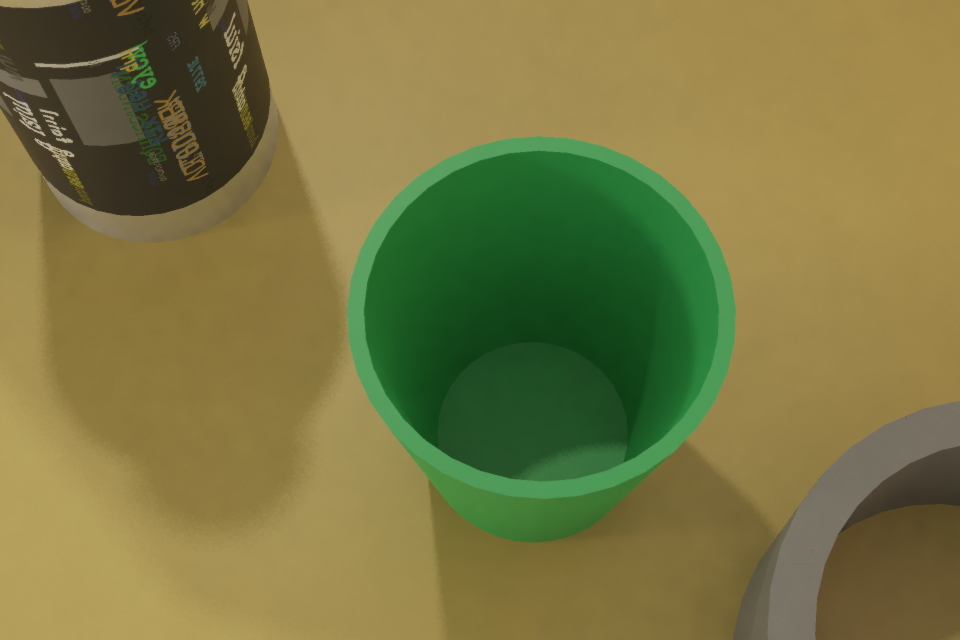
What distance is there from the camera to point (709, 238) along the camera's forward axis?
279mm

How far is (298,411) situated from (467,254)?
0.06 m

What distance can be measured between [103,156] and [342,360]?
7.1 cm

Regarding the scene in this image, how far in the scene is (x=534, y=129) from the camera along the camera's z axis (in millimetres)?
375

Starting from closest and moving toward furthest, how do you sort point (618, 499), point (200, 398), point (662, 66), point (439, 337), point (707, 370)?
point (707, 370) < point (618, 499) < point (439, 337) < point (200, 398) < point (662, 66)

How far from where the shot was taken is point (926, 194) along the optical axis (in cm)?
36.7

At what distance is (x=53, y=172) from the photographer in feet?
1.12

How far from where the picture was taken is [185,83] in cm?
31.0

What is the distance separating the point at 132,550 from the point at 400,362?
3.17 inches

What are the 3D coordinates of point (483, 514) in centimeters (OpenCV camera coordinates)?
(0.1, 3.8, 30.3)

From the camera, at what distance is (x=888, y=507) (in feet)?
1.10

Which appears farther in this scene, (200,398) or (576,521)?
(200,398)

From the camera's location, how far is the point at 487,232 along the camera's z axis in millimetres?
307

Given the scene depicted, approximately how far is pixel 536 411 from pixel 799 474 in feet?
0.20

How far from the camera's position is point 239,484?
1.127 feet

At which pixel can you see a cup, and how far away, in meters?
(540, 329), 0.345 meters

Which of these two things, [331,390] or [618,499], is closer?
[618,499]

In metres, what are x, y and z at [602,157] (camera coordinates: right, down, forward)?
(0.022, -0.030, 0.285)
